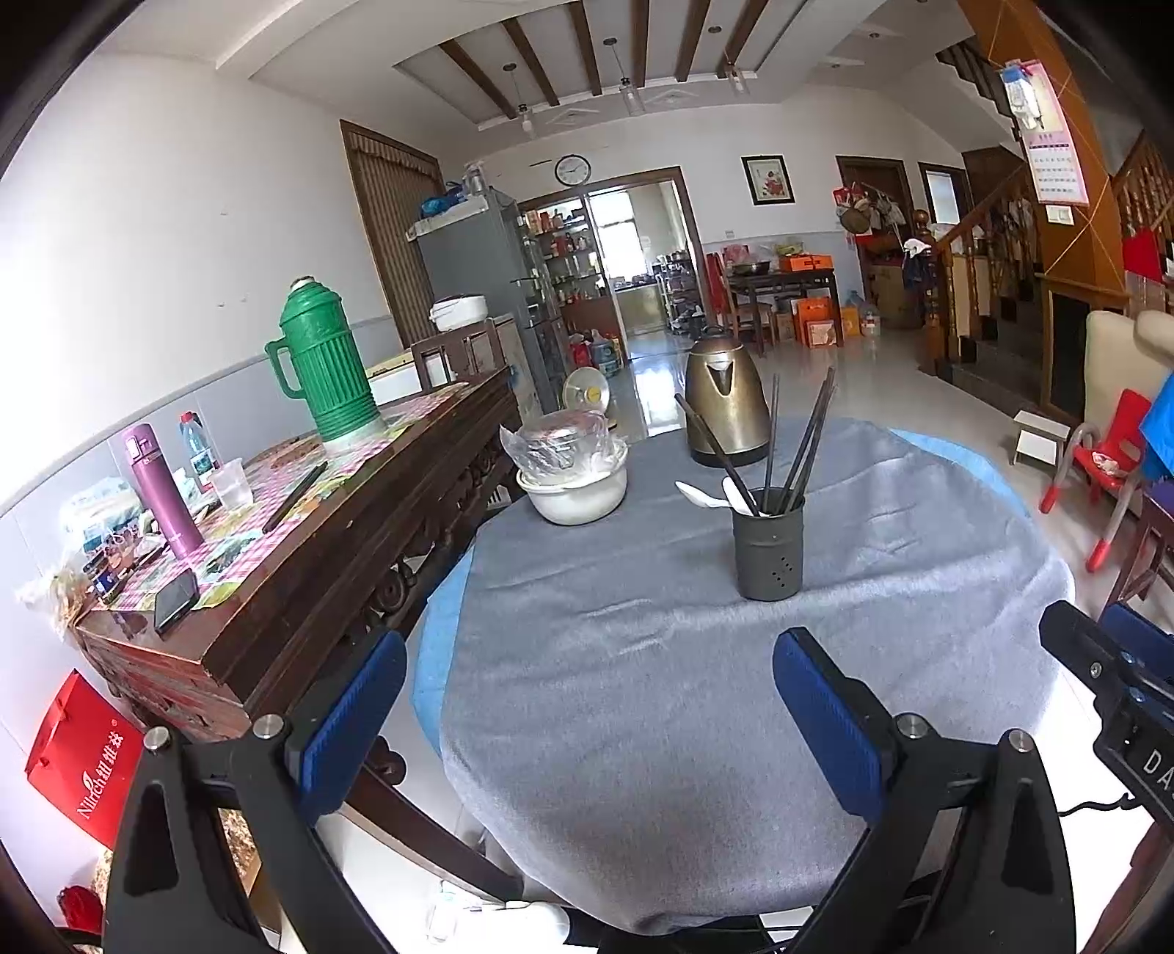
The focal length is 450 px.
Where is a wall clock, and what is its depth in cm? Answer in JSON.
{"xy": [573, 169], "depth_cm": 370.2}
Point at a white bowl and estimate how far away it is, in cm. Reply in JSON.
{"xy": [575, 495], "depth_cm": 66.8}
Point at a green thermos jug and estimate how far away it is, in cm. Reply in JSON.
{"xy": [322, 374], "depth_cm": 66.5}
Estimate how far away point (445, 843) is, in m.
0.50
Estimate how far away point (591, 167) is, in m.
3.68
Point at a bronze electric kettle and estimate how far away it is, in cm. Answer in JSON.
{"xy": [723, 399], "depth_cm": 69.9}
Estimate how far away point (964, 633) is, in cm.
31.5
